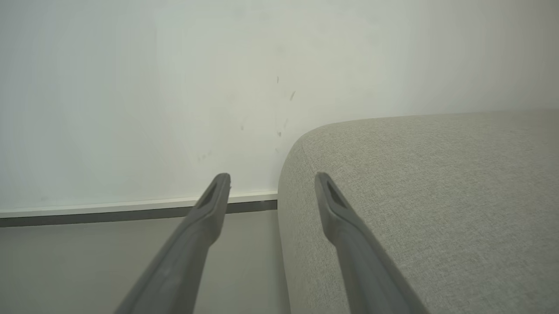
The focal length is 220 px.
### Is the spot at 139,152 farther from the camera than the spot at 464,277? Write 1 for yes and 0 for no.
1

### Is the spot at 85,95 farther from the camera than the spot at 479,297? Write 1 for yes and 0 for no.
1

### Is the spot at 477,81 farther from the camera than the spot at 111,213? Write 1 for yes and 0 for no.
0

